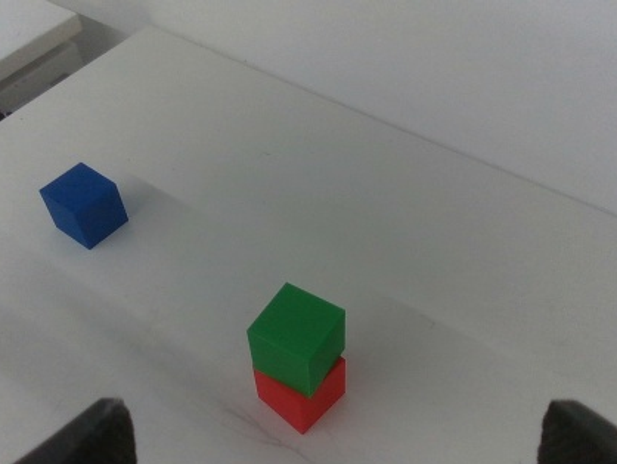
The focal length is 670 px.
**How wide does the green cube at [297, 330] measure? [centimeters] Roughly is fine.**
About 6 centimeters.

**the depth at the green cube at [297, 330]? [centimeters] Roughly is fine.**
About 46 centimeters.

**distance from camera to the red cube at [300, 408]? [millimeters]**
About 487 millimeters.

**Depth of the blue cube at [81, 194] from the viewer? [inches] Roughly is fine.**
About 24 inches.

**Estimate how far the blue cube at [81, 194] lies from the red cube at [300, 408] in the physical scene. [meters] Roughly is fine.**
About 0.29 meters.

